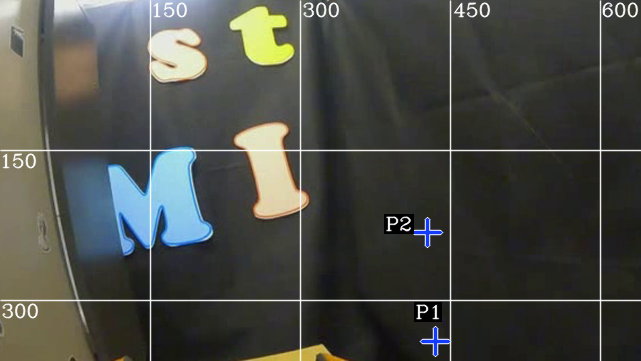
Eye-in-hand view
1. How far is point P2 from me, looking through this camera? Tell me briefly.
31.9 inches, roughly.
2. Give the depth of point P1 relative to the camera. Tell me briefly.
Maybe 28.9 inches.
